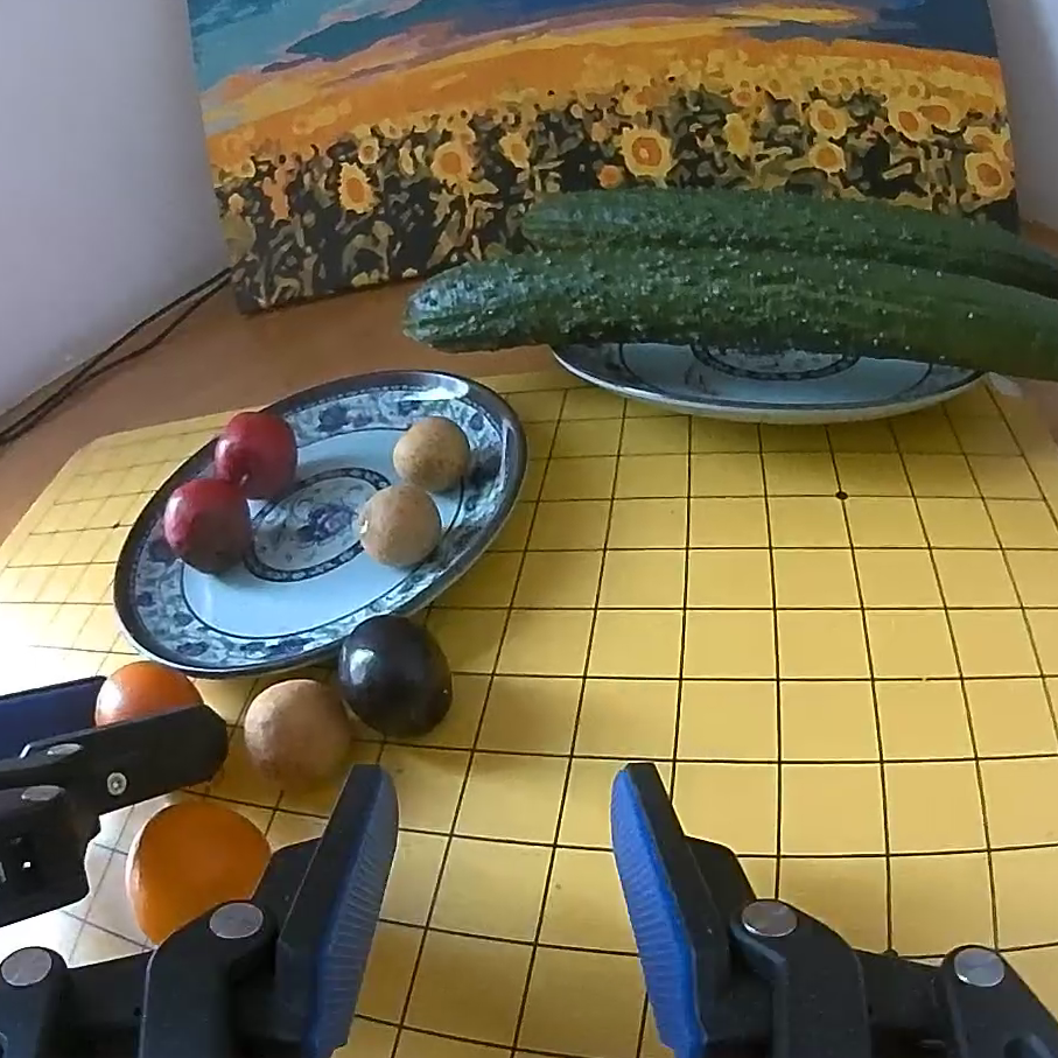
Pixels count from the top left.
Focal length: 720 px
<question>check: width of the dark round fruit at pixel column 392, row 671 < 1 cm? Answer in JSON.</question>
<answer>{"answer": false}</answer>
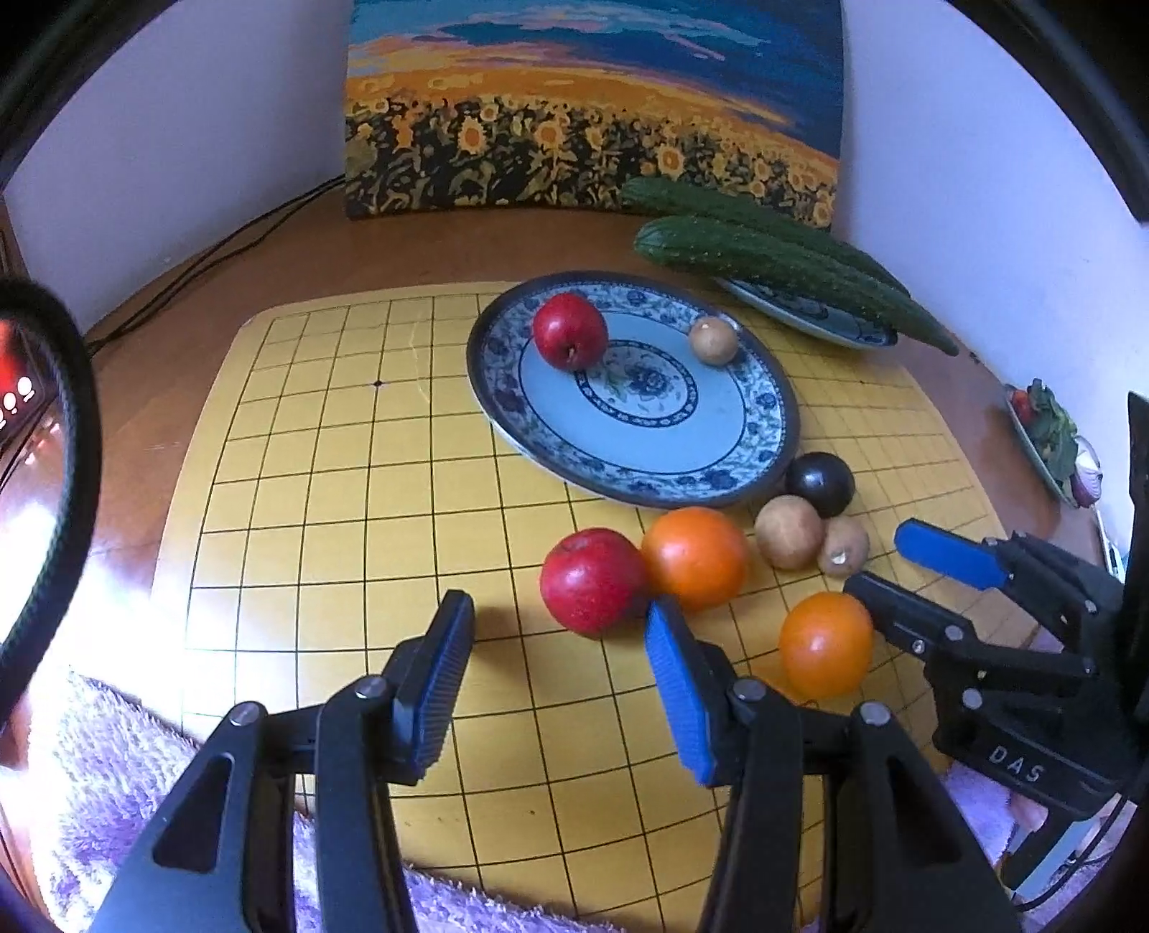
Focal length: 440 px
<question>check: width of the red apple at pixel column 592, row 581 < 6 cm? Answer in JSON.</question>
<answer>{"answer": true}</answer>
